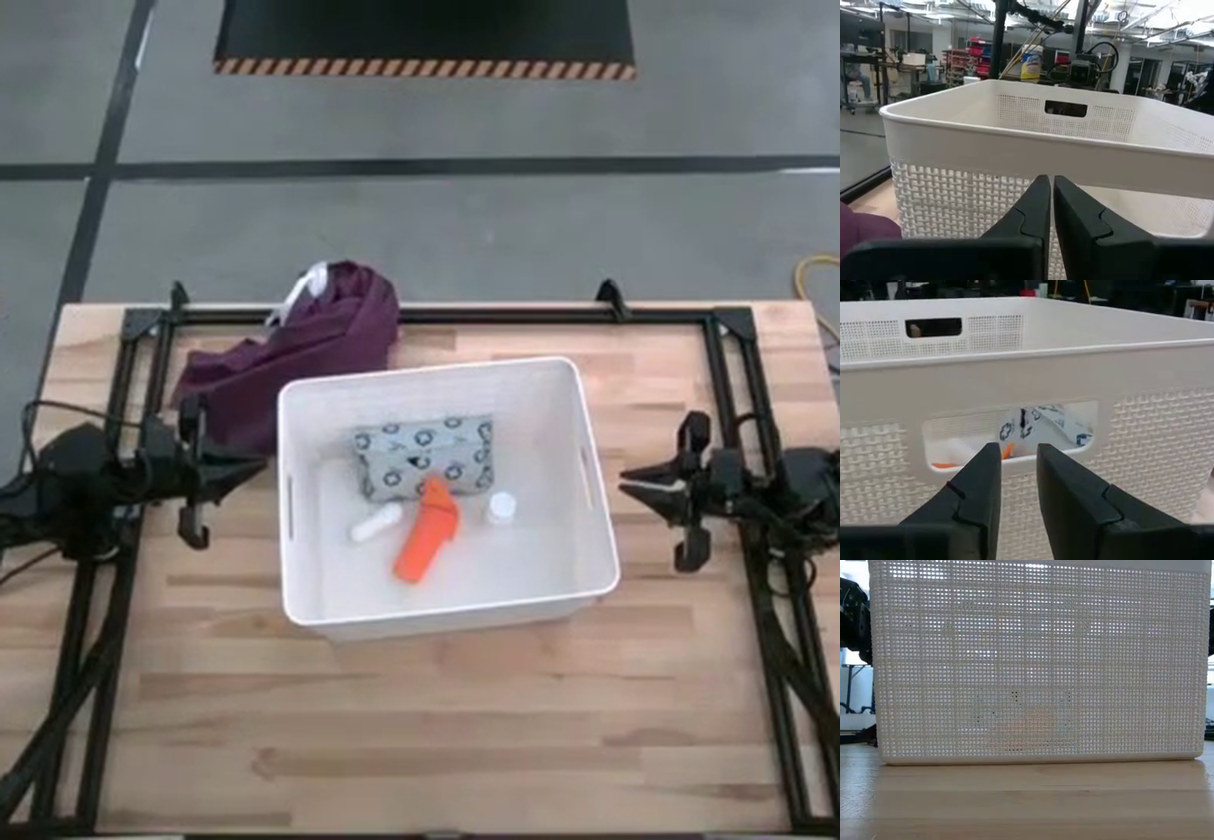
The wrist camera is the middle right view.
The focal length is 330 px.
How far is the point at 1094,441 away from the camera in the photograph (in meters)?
0.163

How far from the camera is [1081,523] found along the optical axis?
7.3 cm

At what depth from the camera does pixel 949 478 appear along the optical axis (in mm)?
136

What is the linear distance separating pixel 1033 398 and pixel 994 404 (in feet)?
0.054

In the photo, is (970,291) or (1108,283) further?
(1108,283)

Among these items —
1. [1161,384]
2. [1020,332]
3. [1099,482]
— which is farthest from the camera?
[1020,332]

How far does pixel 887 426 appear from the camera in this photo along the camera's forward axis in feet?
0.390

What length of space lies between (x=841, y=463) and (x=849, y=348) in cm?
35.1

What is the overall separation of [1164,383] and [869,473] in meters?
0.138

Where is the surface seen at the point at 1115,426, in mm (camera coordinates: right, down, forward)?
(42, 3, 163)

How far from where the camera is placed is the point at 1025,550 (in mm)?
176

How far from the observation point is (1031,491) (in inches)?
6.28

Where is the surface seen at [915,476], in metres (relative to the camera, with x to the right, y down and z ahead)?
(-0.046, 0.024, 0.133)

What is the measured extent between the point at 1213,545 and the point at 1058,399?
0.106m

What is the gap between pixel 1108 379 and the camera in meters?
0.148

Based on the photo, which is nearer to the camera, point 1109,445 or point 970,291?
point 1109,445

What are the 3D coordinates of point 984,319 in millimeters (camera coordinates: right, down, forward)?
(-61, -144, 463)

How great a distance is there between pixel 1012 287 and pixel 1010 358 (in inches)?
185.82

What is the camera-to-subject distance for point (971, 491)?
0.233 ft

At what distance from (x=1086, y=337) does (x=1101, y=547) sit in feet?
1.005

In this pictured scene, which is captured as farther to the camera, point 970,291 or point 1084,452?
point 970,291

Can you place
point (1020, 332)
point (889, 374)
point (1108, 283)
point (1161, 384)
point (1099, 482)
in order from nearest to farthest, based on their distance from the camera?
point (1099, 482) → point (889, 374) → point (1161, 384) → point (1020, 332) → point (1108, 283)

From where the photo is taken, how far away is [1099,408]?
154 millimetres
